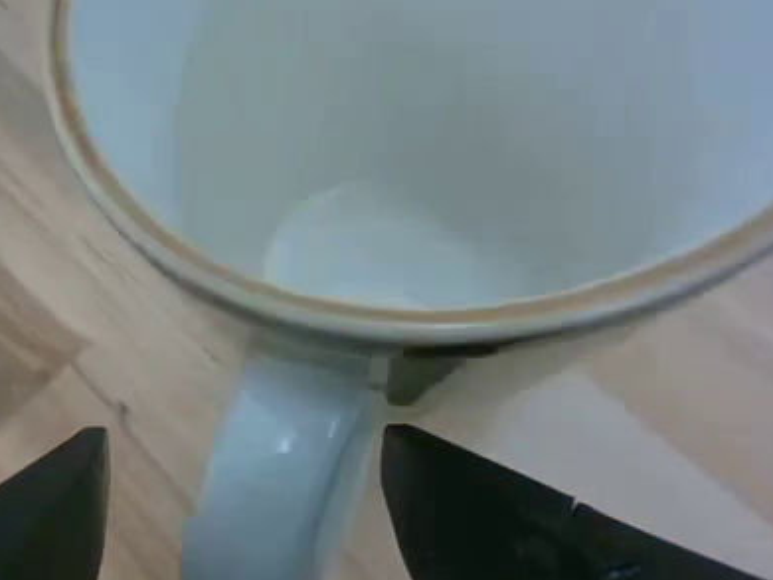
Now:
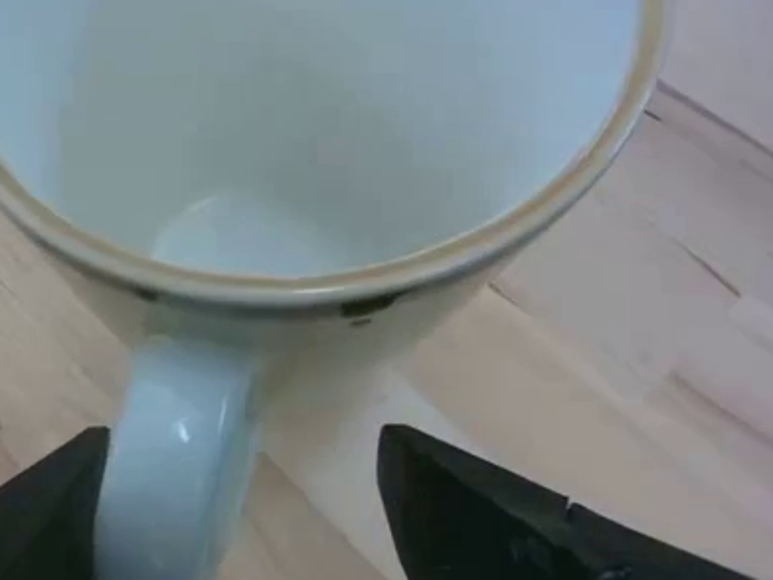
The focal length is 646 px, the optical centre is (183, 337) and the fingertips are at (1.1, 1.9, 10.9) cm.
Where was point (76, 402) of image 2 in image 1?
[203, 388]
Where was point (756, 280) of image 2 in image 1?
out of view
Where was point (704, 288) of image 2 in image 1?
out of view
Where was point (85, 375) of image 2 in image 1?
[212, 360]
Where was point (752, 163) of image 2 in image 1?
out of view
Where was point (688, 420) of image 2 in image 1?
out of view
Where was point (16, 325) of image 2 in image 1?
[141, 314]
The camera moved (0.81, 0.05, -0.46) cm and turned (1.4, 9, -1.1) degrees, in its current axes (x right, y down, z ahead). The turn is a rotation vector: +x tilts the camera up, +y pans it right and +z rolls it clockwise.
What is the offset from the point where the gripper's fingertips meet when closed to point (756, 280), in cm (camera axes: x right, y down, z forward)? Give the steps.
Same point in image 1: out of view, so can't triangulate
Estimated depth ~ 18.2 cm
Right of the camera ~ 16.4 cm
Down from the camera ~ -1.6 cm
Offset = (right, down, depth) - fingertips = (16.4, -1.6, 18.2) - (1.1, 1.9, 10.9) = (15.3, -3.5, 7.3) cm
Between the fingers? no
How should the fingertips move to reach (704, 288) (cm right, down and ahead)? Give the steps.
Same point in image 1: out of view, so can't triangulate
Estimated depth ~ 18.3 cm
Right of the camera ~ 15.0 cm
Down from the camera ~ -1.4 cm
Offset = (right, down, depth) - fingertips = (15.0, -1.4, 18.3) - (1.1, 1.9, 10.9) = (13.9, -3.3, 7.4) cm
Between the fingers? no
